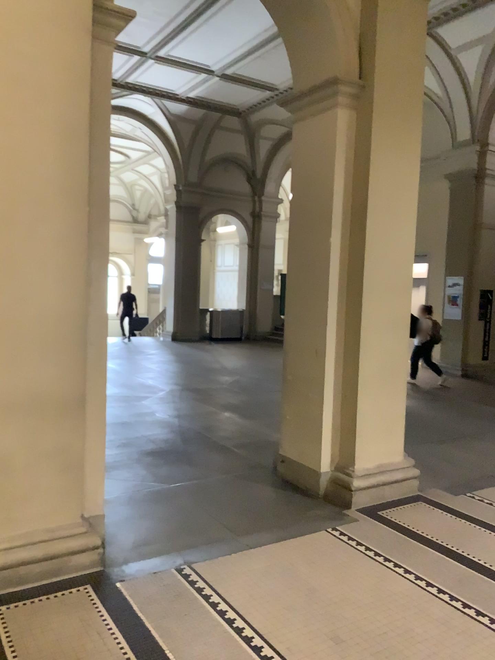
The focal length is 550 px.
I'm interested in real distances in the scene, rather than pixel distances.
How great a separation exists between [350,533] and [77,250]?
2517mm

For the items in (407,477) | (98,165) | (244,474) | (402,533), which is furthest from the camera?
(244,474)

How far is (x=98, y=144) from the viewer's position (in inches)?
126

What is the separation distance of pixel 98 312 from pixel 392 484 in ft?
8.82

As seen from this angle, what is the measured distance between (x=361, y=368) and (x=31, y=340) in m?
2.47

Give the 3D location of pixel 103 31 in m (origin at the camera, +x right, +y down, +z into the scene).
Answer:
(-0.81, -1.64, 3.09)

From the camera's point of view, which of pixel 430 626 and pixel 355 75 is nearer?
pixel 430 626

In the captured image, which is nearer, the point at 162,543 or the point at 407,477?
the point at 162,543

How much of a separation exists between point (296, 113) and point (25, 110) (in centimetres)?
235

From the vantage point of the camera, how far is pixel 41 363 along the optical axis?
9.78 feet

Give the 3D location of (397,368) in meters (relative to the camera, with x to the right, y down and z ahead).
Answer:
(1.20, 0.37, 4.40)

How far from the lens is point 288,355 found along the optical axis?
4.74 metres

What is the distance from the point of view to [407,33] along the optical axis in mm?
4223

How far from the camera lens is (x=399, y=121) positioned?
4297 mm

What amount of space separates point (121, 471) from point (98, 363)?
5.60 feet

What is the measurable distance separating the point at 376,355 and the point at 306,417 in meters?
0.79

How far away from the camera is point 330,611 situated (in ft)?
9.09

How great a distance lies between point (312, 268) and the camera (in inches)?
177

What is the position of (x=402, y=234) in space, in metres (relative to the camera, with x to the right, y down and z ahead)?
(1.24, -0.70, 4.39)

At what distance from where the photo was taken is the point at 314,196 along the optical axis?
4.44m

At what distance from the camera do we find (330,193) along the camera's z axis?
427 centimetres

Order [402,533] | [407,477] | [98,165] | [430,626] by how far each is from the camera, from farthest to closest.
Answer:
[407,477] → [402,533] → [98,165] → [430,626]

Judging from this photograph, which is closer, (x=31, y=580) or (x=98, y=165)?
(x=31, y=580)
